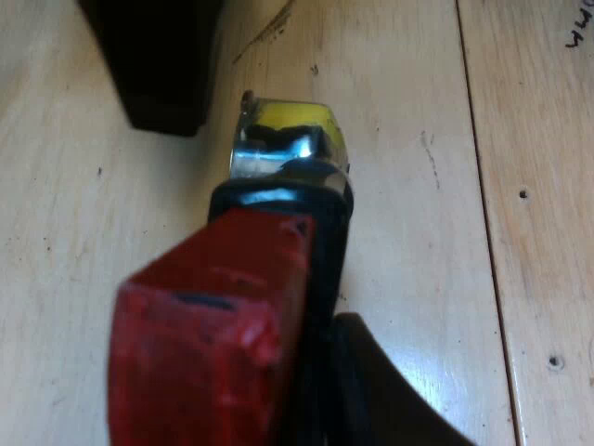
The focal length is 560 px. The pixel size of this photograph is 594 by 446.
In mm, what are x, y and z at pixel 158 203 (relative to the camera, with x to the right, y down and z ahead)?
(-67, -15, 258)

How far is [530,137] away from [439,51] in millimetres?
63

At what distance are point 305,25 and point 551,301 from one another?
0.179m

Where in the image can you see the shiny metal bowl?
(288,139)

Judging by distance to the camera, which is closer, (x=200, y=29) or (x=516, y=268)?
(x=200, y=29)

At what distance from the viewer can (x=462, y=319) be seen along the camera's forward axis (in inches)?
8.68

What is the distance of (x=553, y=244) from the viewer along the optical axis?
8.99 inches

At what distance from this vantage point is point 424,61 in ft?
0.897

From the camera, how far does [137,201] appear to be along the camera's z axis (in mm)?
260

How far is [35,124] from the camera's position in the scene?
0.938ft

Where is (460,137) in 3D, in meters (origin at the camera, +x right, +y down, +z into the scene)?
(0.070, -0.045, 0.254)

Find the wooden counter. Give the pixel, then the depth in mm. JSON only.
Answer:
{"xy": [520, 139], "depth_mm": 250}

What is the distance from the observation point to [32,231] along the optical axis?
0.260 m

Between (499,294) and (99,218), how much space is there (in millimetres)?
177

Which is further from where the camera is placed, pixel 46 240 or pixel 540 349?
pixel 46 240

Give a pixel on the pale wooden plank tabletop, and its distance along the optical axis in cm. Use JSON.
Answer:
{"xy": [418, 111], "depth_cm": 26.2}

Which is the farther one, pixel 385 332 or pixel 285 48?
pixel 285 48

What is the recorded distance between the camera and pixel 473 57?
0.890 feet

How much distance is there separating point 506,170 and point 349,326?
6.41 inches

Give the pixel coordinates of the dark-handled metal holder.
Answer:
[278, 209]

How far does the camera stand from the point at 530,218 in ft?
0.768
